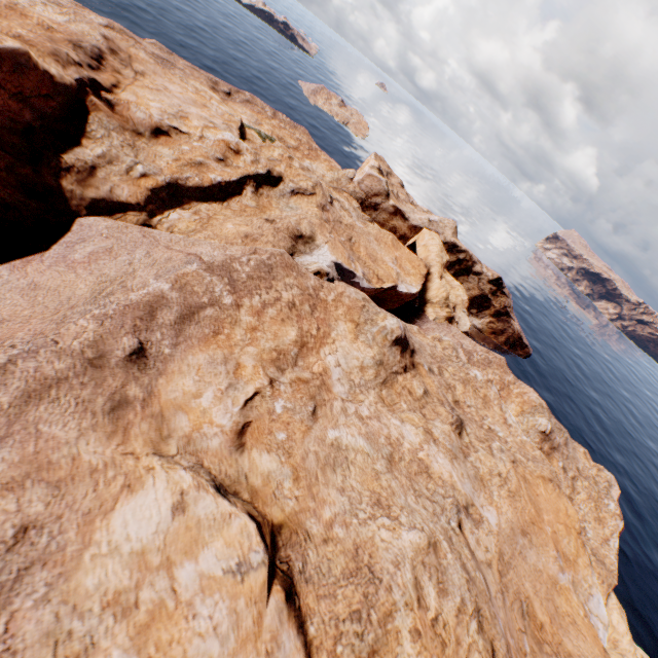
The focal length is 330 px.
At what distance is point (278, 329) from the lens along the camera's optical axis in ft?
71.8

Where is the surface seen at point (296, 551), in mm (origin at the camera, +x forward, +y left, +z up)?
(14578, 1435, -9863)

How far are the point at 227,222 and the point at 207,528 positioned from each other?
78.3 feet

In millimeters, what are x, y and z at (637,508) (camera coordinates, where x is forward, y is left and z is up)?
(58375, -54818, -31833)

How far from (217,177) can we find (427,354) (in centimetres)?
2666

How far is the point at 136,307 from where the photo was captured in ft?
53.7

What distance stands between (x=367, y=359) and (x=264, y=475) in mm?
12260

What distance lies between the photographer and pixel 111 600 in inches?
392

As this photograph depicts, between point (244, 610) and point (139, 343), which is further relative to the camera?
point (139, 343)

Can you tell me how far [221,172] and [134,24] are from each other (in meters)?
66.6

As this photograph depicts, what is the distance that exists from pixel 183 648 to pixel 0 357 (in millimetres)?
12177

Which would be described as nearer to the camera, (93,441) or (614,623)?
(93,441)

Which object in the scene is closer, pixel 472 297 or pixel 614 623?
pixel 614 623

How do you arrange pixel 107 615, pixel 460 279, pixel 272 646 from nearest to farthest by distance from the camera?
1. pixel 107 615
2. pixel 272 646
3. pixel 460 279

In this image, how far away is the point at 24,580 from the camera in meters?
9.24

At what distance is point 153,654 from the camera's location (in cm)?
983

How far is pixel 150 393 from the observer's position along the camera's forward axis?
15.1 m

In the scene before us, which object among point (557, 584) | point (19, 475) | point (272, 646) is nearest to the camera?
point (19, 475)

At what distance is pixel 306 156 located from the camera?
187ft

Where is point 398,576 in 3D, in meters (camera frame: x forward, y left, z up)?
(14.20, -3.00, -10.67)

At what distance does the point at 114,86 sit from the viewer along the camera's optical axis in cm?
2906

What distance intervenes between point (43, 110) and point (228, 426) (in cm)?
2451

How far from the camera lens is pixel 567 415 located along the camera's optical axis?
66062 mm
